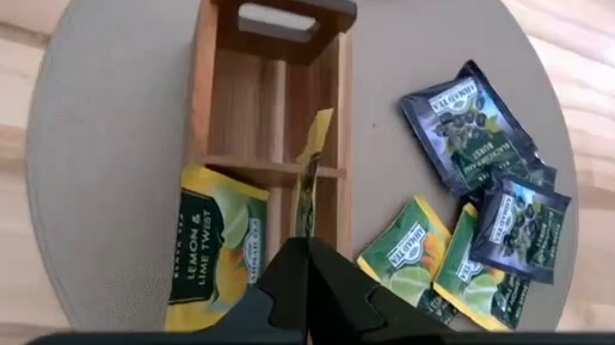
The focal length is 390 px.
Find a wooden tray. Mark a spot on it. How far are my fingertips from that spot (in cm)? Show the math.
Where the fingertips would meet: pixel (306, 258), depth ≈ 11.0 cm
Wooden tray: pixel (271, 73), depth ≈ 22.9 cm
Forward = object depth - fingertip depth = 22.9 - 11.0 = 11.9 cm
Right of the fingertips ≈ -1.0 cm
Down from the fingertips ≈ -8.9 cm
Distance = √(forward² + right² + down²) = √(11.9² + (-1.0)² + (-8.9)²) = 14.9 cm
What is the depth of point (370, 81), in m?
0.26
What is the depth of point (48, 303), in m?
0.18
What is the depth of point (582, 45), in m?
0.33
